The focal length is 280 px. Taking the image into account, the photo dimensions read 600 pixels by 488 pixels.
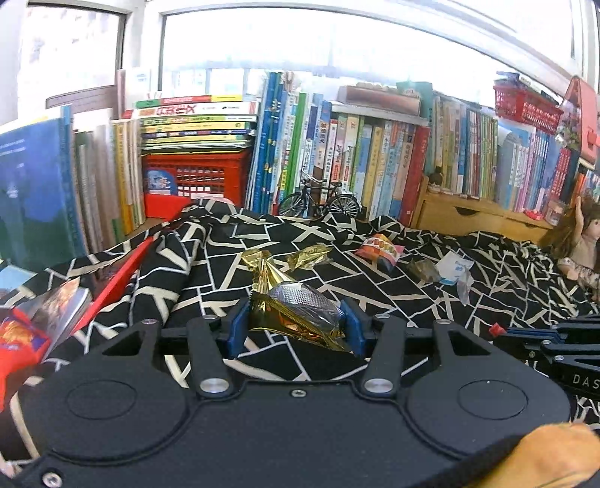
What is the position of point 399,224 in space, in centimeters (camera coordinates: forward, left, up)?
(50.3, -19.0, 2.3)

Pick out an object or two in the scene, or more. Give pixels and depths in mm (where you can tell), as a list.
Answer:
- doll (577,248)
- black-and-white cloth (374,296): 388 mm

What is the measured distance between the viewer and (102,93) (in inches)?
19.85

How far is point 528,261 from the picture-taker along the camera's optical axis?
0.509m

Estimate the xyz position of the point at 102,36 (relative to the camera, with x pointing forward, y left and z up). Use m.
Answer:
(0.437, 0.497, 0.509)

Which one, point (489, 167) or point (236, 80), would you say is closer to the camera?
point (489, 167)

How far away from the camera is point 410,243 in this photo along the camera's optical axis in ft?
1.757

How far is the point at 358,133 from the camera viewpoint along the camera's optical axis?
0.532 meters

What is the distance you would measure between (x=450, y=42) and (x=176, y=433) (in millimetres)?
962

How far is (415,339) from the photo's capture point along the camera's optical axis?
0.088 meters

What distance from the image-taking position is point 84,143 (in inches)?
11.53

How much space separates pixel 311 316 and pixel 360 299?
26.7cm

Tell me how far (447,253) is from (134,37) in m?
0.966

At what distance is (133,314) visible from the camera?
0.263m

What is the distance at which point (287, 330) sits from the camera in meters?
0.128

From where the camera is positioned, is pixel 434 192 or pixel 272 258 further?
pixel 434 192

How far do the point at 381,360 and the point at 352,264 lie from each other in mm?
391

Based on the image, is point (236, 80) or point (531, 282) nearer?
point (531, 282)
